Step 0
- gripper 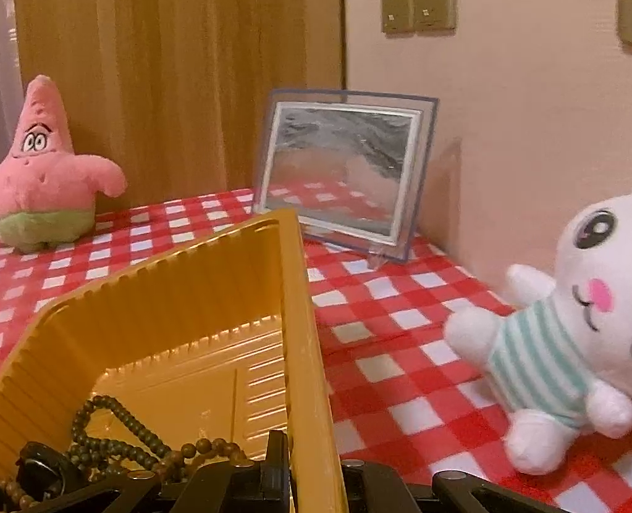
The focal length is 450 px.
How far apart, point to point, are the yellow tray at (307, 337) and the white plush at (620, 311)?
158 mm
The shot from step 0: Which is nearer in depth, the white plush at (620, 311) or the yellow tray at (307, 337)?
The yellow tray
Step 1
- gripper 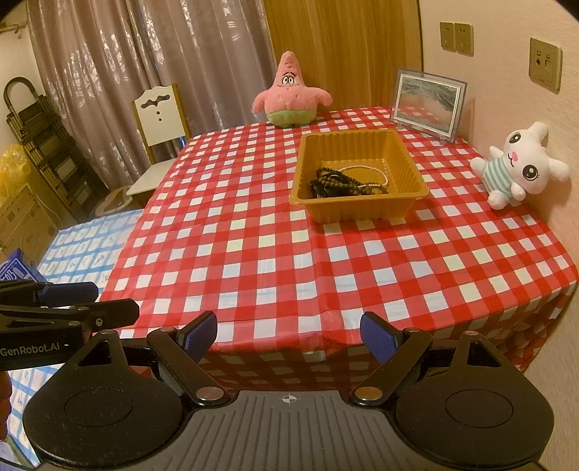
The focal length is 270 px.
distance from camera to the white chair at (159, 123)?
1495 mm
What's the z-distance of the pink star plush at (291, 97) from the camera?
701 mm
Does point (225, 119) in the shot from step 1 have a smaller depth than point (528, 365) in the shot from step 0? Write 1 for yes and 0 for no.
0
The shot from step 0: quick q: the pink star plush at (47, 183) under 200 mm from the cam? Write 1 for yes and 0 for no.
0
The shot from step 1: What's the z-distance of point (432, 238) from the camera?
362 mm
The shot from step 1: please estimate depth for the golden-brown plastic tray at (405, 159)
431 mm
